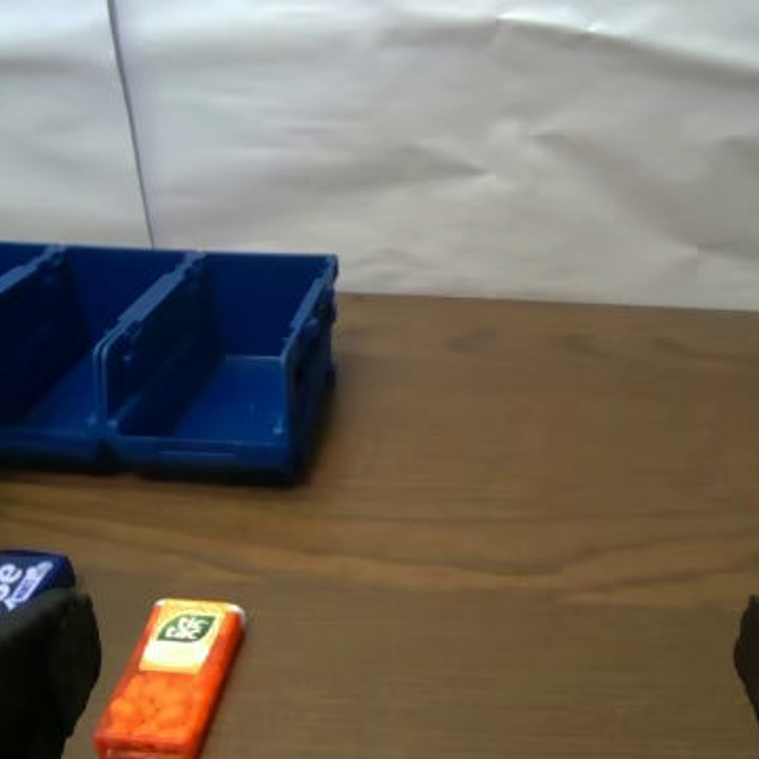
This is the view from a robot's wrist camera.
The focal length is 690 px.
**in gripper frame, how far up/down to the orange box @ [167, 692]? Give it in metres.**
0.146 down

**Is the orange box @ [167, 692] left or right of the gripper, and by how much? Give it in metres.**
0.097 left

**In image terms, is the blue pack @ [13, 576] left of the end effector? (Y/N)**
Y

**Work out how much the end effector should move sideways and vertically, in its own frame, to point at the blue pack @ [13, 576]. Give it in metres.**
0.175 left and 0.132 down

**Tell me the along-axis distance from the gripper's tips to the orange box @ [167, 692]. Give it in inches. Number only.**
3.7

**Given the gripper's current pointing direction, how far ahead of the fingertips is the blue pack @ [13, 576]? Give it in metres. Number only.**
0.138

